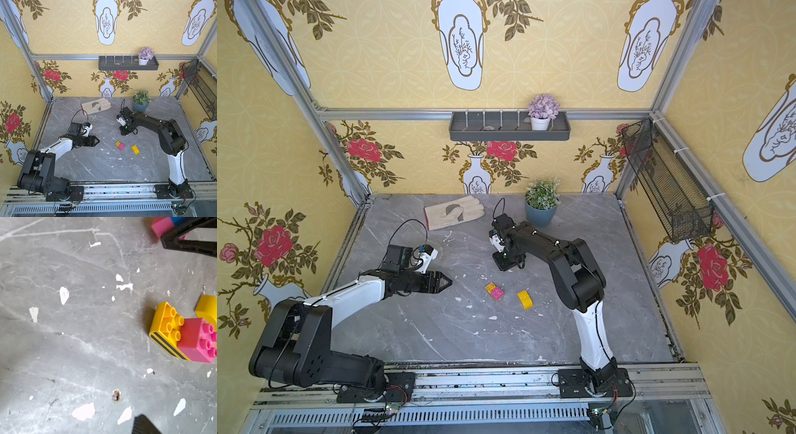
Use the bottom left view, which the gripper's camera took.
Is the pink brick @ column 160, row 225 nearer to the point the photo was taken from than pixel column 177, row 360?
yep
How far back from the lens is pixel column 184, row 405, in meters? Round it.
0.27
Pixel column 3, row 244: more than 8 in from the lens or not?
nope
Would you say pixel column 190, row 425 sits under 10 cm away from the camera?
nope
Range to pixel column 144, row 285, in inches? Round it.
9
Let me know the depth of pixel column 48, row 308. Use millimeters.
144
